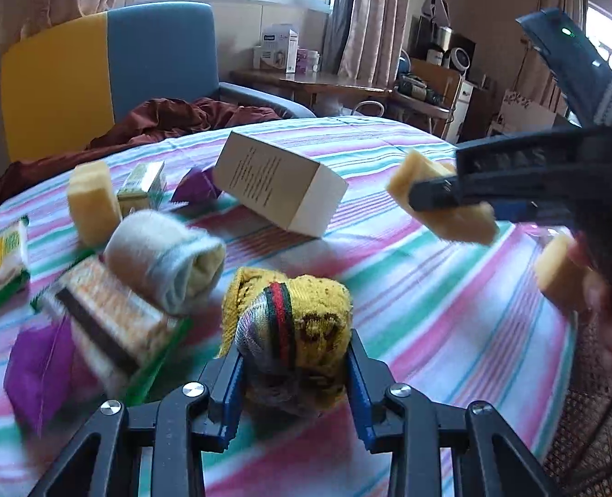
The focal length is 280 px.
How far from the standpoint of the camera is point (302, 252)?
209 mm

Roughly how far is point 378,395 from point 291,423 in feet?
0.191

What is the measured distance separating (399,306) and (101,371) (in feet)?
0.571

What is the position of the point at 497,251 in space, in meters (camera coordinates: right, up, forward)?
(0.201, -0.001, 0.248)

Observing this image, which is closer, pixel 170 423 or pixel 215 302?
pixel 170 423

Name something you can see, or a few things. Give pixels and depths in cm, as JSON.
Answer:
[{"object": "striped bed", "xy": [417, 289], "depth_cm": 18.9}, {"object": "white rolled sock", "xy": [169, 260], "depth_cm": 13.2}, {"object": "white box", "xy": [279, 182], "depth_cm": 19.1}, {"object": "yellow sock ball", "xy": [298, 331], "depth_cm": 9.1}]

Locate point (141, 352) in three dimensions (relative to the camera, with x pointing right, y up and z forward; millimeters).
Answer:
(-74, -47, 106)

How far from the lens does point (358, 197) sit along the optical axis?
290 millimetres

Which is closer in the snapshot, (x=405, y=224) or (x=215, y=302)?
(x=215, y=302)

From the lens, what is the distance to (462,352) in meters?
0.149

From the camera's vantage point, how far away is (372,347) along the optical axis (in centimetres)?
14.9

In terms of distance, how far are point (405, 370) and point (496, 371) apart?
6.9cm

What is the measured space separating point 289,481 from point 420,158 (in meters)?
0.199

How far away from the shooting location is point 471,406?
0.064m

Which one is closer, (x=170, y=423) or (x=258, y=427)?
(x=170, y=423)

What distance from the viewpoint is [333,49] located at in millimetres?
1325

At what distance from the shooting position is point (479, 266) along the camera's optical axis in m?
0.221

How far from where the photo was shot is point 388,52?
4.262 ft
